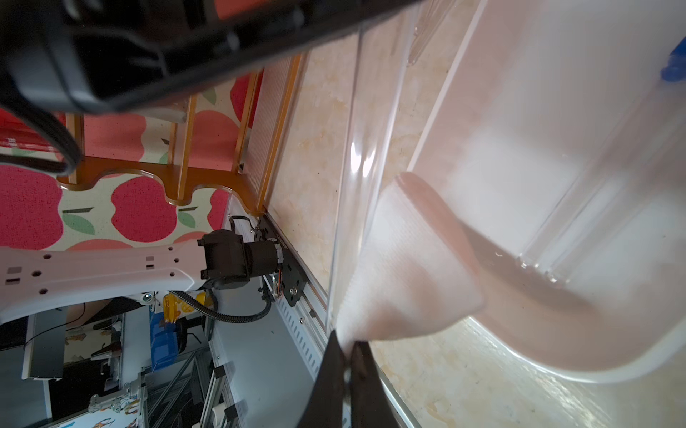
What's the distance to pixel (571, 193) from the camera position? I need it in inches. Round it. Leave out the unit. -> 7
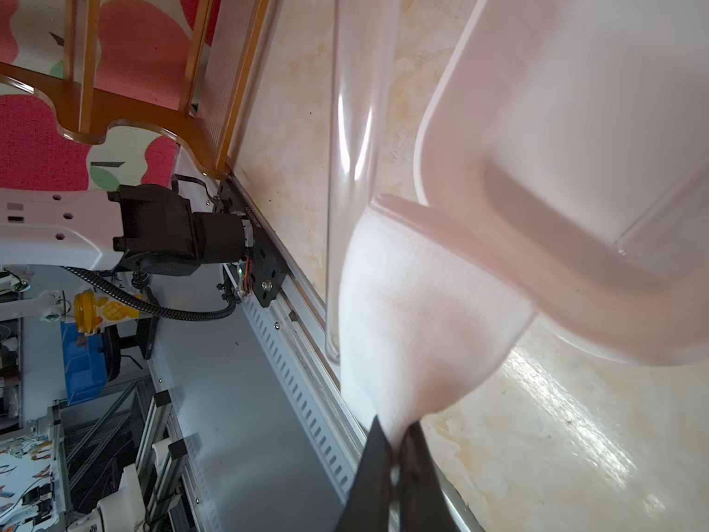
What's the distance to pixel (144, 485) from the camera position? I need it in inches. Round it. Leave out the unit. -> 33
